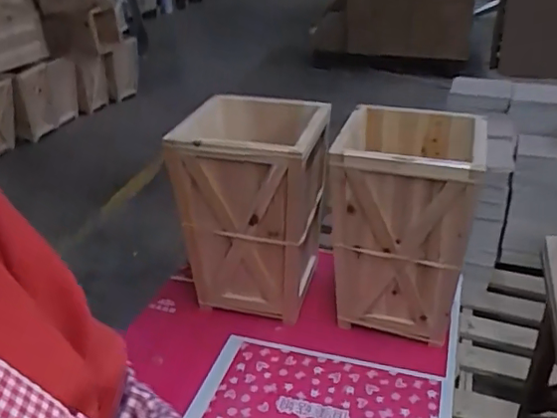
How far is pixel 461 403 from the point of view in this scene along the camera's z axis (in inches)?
53.61

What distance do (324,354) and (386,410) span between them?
0.536 feet

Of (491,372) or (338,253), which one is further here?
(491,372)

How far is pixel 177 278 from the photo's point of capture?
126.7 cm

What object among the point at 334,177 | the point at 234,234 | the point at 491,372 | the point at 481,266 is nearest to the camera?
the point at 334,177

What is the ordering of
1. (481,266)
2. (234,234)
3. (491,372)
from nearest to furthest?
(234,234) < (491,372) < (481,266)

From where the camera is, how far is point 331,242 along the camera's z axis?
1.011 metres

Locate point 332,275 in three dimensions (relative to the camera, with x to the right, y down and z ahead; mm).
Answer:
(107, 130, 1093)

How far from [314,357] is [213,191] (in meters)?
0.355

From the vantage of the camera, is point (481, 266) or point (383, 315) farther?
point (481, 266)

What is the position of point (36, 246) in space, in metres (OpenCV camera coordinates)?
(-0.114, 0.018, 0.269)

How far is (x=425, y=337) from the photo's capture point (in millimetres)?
1039

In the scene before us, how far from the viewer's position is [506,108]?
5.674 feet

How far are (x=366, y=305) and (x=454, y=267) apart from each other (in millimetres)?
189

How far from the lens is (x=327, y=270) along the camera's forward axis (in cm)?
110.3

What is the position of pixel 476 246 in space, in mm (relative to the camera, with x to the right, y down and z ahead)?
(599, 113, 1661)

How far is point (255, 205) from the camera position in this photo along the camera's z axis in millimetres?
977

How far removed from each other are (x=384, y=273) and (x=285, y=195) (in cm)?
22.7

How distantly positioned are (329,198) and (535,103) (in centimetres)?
106.3

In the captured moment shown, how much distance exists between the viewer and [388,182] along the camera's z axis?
894 millimetres

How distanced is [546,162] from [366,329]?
92.5 cm

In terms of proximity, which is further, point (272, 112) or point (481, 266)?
point (481, 266)

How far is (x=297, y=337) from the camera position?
1.102 m
